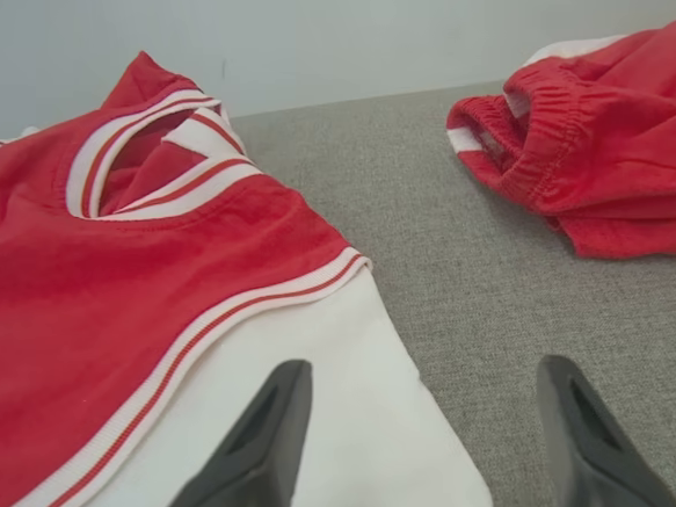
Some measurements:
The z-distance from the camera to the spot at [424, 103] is 38.7 cm.
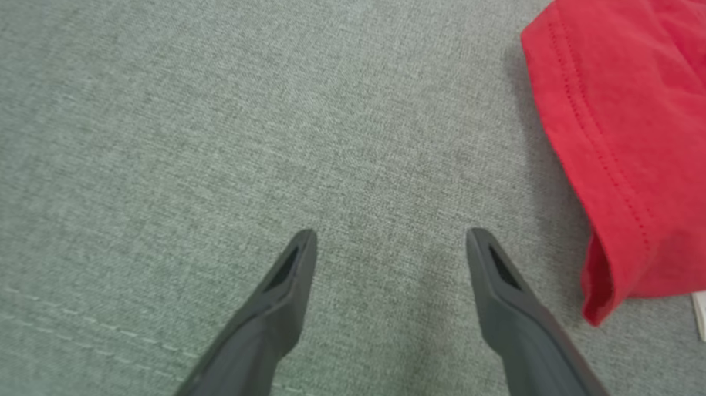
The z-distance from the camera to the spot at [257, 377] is 7.1 cm.
